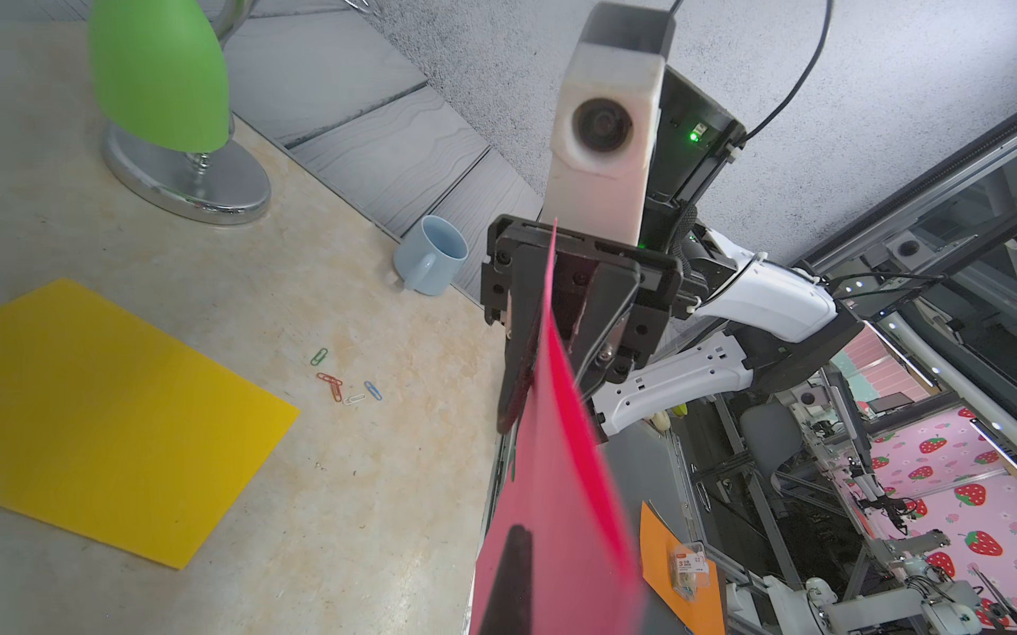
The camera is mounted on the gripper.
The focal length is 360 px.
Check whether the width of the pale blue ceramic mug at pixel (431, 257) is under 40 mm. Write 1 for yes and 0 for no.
0
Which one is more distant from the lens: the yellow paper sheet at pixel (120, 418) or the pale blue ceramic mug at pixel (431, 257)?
The pale blue ceramic mug is farther.
